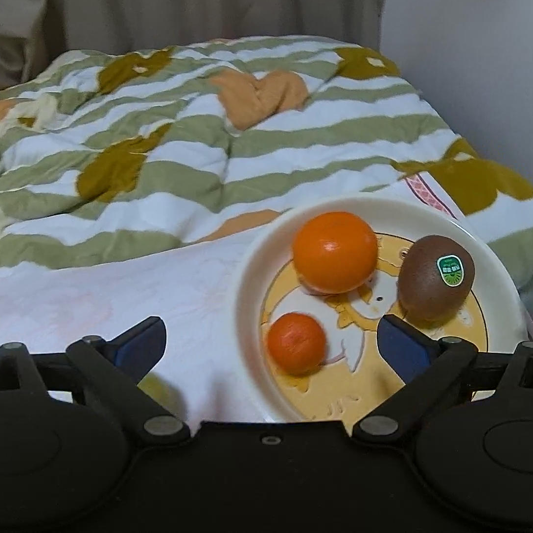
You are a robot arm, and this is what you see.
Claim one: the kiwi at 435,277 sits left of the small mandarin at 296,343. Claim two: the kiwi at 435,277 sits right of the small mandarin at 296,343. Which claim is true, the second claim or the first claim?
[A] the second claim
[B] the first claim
[A]
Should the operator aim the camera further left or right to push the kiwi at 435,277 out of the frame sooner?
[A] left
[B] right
[A]
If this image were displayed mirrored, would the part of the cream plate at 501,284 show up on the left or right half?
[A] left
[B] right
[A]
